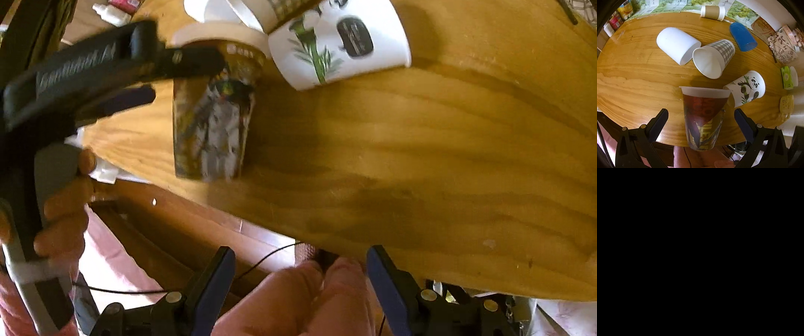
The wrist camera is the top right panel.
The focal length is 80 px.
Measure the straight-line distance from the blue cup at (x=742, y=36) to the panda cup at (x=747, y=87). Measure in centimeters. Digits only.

16.5

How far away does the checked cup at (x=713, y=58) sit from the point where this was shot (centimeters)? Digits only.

12.4

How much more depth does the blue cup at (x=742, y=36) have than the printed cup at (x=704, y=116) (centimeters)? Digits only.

8.5

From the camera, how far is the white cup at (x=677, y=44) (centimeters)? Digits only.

12.6

